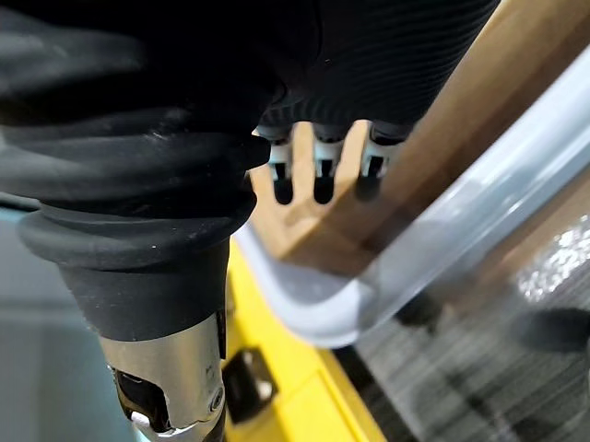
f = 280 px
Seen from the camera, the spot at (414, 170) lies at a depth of 18.4 cm.
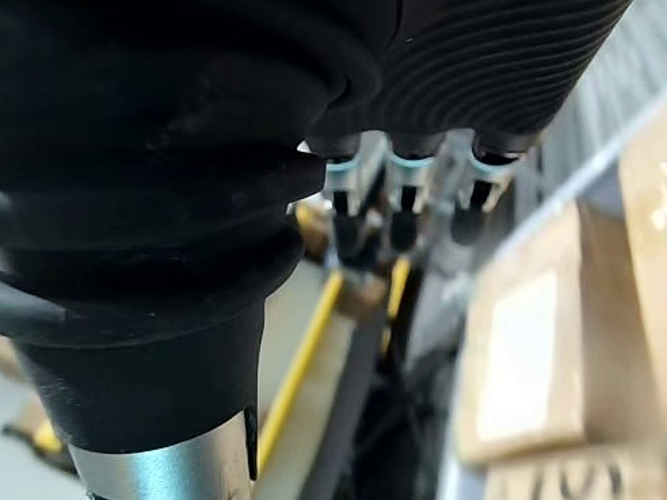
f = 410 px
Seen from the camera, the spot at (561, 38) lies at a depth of 6.7 cm.
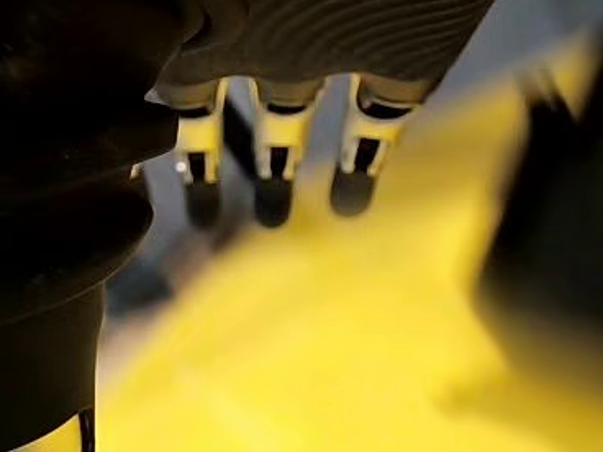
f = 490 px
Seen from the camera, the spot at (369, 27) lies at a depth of 8.6 cm.
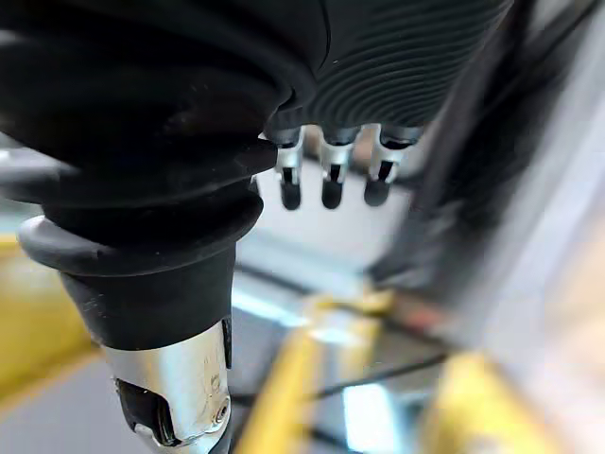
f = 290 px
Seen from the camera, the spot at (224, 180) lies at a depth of 6.2 cm.
